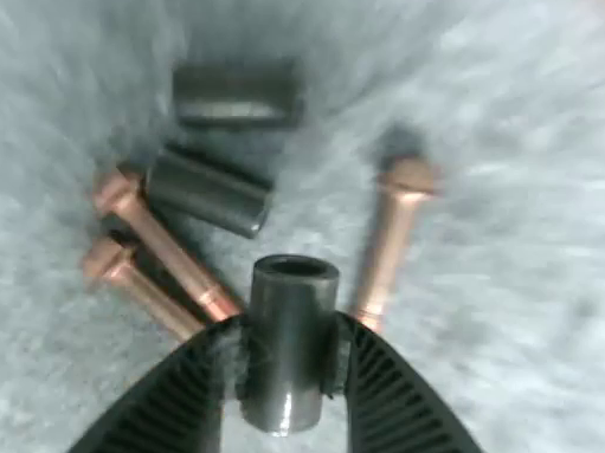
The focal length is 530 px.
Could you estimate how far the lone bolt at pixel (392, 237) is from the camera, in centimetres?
15.5 centimetres
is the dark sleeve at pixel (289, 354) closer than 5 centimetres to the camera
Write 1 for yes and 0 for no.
0
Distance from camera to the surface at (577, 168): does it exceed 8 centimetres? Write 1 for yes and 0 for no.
1
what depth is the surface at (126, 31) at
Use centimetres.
15.5 centimetres
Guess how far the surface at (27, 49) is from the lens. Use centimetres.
15.7 centimetres
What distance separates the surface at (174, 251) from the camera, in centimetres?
15.9 centimetres
